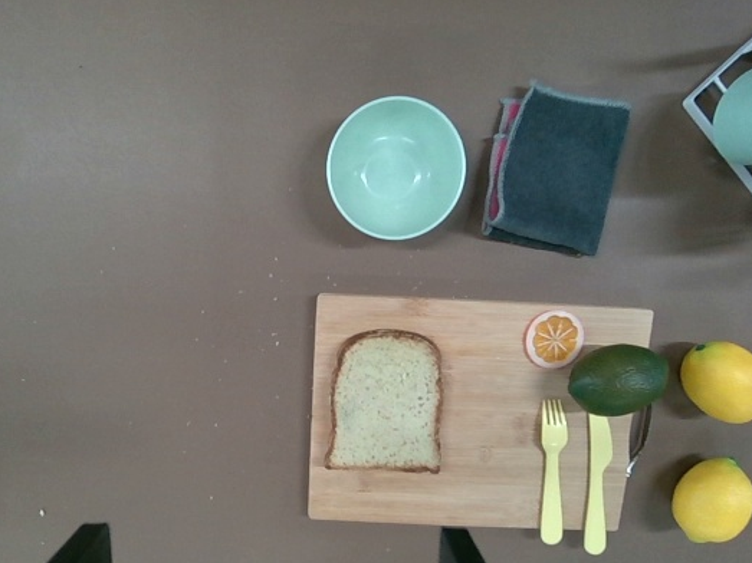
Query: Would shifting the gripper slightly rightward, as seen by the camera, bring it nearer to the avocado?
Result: Yes
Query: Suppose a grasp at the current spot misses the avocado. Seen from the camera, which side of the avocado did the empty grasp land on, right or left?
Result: Left
